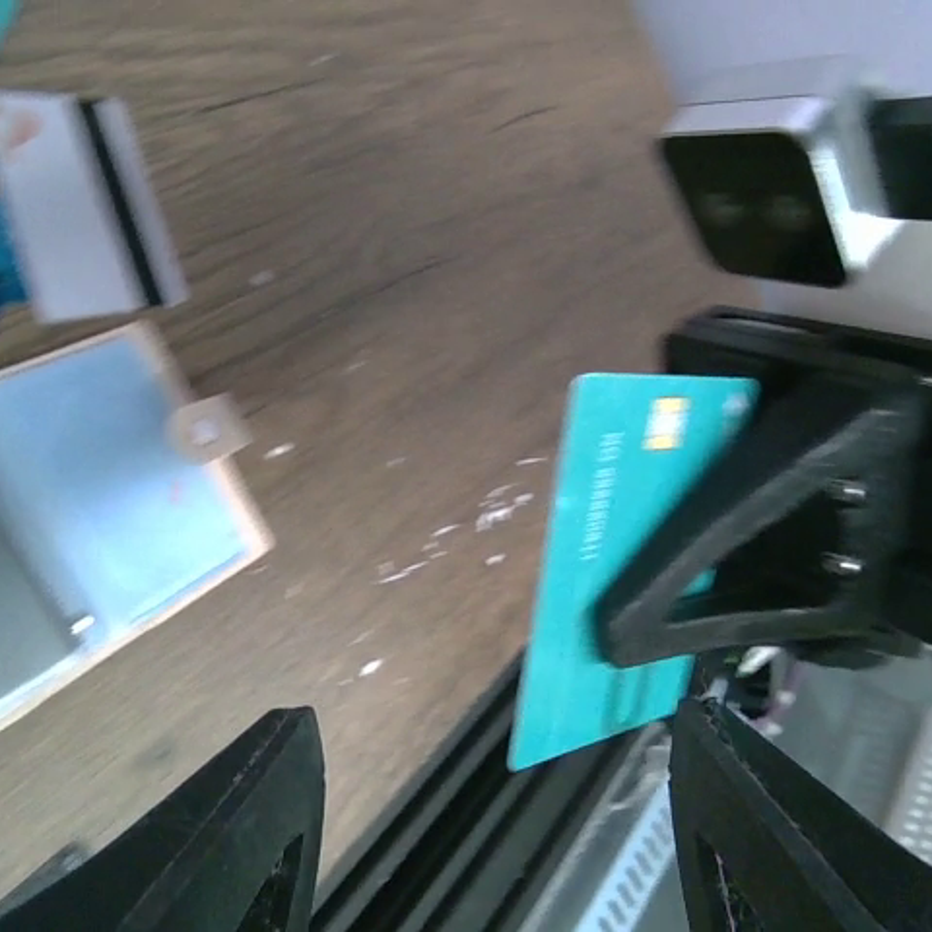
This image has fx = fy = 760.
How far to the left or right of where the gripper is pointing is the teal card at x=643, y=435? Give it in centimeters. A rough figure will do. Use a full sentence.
The lateral move that lines the hand up with the teal card at x=643, y=435 is 3 centimetres right.

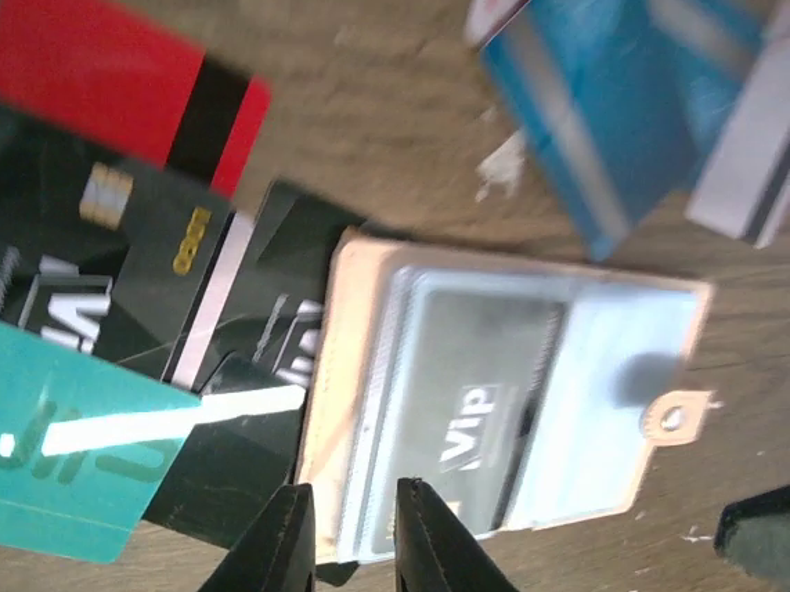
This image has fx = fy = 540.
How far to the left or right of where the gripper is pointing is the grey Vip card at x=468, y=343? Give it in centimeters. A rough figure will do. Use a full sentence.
The lateral move that lines the hand up with the grey Vip card at x=468, y=343 is 3 centimetres right.

